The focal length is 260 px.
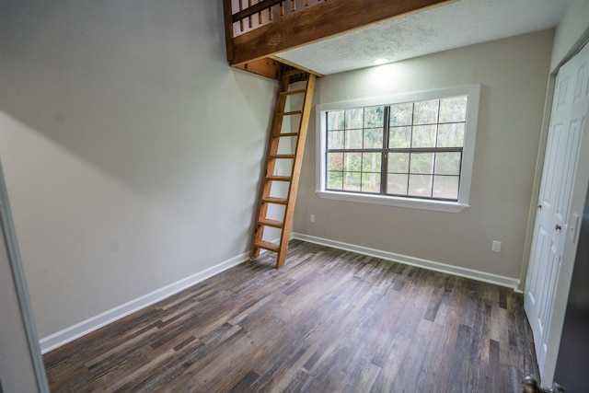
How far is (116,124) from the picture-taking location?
2070mm

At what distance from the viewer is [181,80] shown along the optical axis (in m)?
2.46

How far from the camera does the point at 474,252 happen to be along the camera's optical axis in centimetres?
279

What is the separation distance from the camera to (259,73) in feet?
10.5

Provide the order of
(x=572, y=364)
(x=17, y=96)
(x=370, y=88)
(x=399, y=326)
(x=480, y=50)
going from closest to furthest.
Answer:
(x=572, y=364), (x=17, y=96), (x=399, y=326), (x=480, y=50), (x=370, y=88)

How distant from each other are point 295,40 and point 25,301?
2.36 meters

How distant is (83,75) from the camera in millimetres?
1876

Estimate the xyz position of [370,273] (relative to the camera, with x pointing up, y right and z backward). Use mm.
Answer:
(-882, 866, -2994)

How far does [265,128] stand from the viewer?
11.3ft

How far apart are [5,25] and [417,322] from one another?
136 inches

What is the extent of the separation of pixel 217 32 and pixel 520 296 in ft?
12.9

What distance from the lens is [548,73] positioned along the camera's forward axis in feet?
7.34

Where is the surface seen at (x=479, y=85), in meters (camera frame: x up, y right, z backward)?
(1.08, 1.79, -2.54)

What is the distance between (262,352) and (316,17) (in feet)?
8.52

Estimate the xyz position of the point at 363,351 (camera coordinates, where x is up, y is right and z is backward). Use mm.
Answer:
(-1089, 483, -1849)

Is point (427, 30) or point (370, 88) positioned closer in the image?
point (427, 30)

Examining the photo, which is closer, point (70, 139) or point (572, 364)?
point (572, 364)

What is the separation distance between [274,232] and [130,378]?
2.38 meters

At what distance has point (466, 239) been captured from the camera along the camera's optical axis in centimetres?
282

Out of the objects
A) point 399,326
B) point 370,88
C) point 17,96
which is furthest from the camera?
point 370,88

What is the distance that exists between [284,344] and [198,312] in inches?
34.4

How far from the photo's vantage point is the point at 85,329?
2.04 m

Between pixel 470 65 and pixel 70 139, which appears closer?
pixel 70 139
